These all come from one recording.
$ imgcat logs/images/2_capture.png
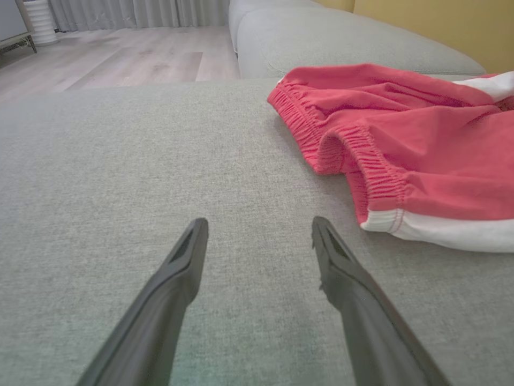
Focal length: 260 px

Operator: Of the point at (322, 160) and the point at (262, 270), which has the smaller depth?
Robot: The point at (262, 270)
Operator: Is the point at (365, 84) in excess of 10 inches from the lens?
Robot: No
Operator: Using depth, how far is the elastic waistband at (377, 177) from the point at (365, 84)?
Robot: Roughly 4.8 inches
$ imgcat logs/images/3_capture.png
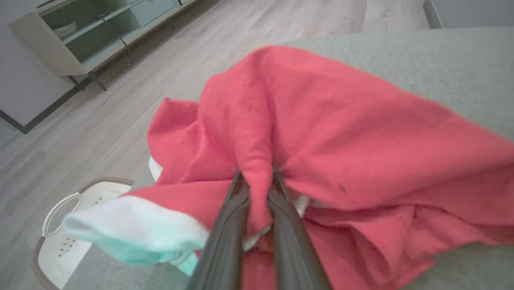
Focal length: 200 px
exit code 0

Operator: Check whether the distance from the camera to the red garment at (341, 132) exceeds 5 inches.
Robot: No
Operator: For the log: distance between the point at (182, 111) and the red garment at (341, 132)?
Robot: Roughly 4.3 inches
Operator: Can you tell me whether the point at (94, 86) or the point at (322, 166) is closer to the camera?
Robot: The point at (322, 166)
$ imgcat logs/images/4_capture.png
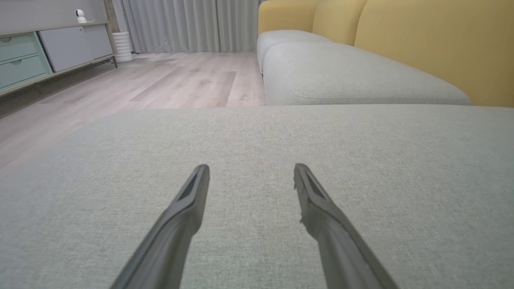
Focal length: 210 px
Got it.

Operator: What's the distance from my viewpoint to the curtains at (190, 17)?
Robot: Roughly 127.3 inches
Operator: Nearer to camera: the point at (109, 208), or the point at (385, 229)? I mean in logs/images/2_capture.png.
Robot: The point at (385, 229)
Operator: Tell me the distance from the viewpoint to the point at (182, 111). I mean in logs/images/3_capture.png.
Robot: Roughly 5.7 inches
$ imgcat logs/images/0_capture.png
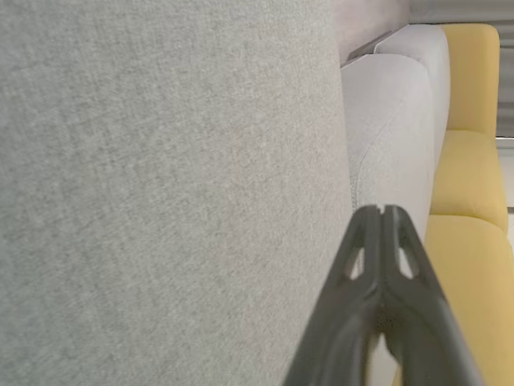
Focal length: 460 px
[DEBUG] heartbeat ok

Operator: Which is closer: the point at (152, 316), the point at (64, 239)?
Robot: The point at (64, 239)
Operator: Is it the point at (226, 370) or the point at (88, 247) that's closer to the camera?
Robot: The point at (88, 247)
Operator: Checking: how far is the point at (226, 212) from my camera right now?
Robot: Roughly 9.2 inches
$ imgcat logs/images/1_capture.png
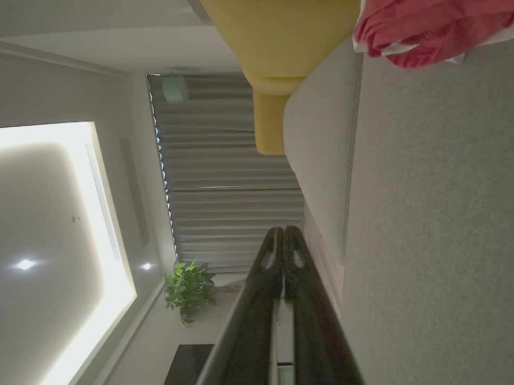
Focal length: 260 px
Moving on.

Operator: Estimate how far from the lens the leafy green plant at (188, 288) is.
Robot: Roughly 130.6 inches
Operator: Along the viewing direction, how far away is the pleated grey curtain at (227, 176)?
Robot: Roughly 149.9 inches
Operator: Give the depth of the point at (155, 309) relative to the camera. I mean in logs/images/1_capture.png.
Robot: Roughly 136.3 inches
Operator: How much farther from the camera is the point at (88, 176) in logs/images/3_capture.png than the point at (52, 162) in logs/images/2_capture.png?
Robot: 23.0 inches
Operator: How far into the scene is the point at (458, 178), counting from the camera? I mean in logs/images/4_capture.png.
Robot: Roughly 8.6 inches
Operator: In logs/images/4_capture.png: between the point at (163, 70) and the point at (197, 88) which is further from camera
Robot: The point at (163, 70)
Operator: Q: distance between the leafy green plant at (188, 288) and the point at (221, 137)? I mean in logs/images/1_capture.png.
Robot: Roughly 79.0 inches
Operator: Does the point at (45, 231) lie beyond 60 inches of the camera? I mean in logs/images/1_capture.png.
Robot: Yes
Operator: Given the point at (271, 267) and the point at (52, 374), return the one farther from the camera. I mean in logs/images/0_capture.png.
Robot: The point at (271, 267)
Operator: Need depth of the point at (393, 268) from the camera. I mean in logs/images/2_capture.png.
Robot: Roughly 5.3 inches
